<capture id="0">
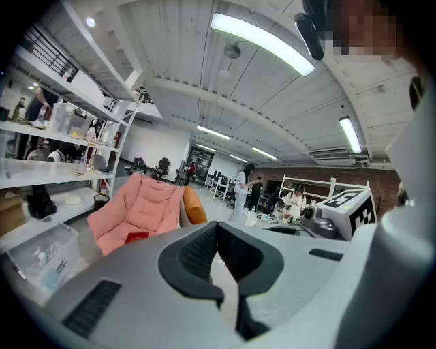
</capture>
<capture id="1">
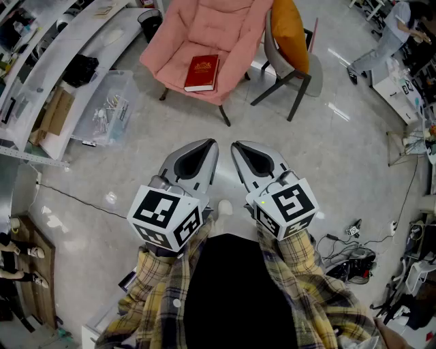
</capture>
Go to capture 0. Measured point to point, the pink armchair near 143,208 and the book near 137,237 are 0.33 metres apart.
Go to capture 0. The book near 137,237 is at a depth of 0.59 metres.
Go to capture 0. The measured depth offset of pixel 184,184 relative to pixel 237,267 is 4.93 metres.
